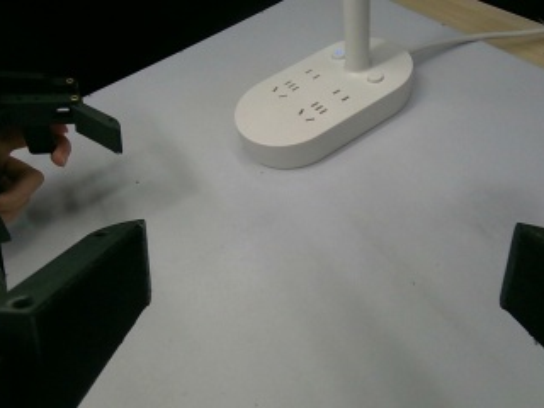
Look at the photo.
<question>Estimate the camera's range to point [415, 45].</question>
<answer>0.40 m</answer>
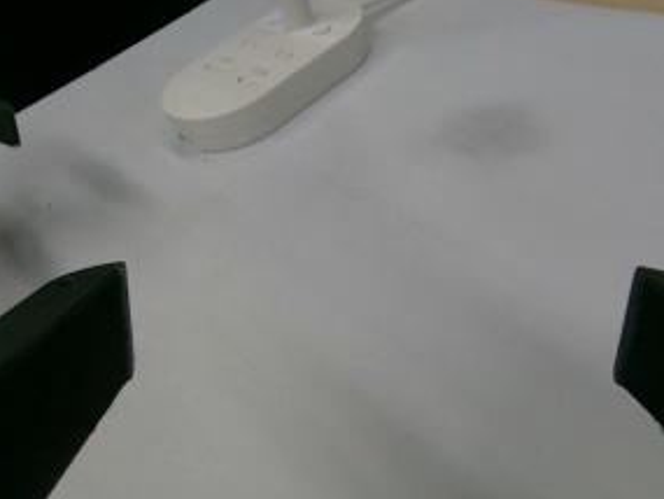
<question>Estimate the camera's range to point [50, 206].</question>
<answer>0.37 m</answer>
